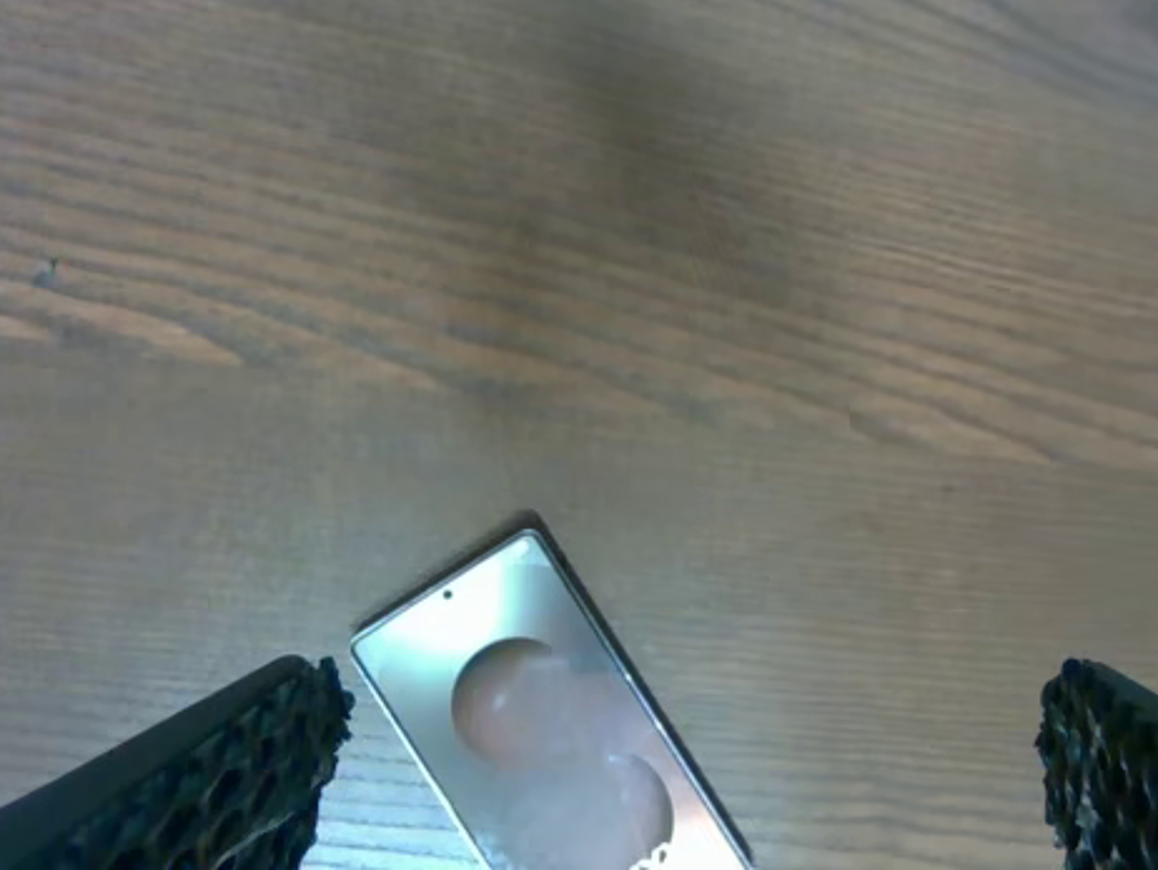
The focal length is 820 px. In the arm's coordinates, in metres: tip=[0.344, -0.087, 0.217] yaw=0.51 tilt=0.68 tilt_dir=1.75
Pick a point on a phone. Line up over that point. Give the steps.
Phone: pixel (507, 685)
Going straight down, the gripper lands at: (540, 613)
Gap right in the picture ≈ -0.011 m
Gap up in the picture ≈ -0.025 m
Picture right, in the arm's axes = (cos(yaw), sin(yaw)) = (cos(0.51), sin(0.51)) = (0.873, 0.488)
Picture up, in the arm's axes = (-sin(yaw), cos(yaw)) = (-0.488, 0.873)
Move = gap right · picture right + gap up · picture up = -0.011 · (0.873, 0.488) + (-0.025) · (-0.488, 0.873) = (0.003, -0.027) m
Goal = tip + move = (0.344, -0.087) + (0.003, -0.027) = (0.347, -0.114) m
Distance to move = √(0.003² + (-0.027)²) = 0.027 m
Lined up before moving (within 0.02 m)? 0.027 ≥ 0.02, so no
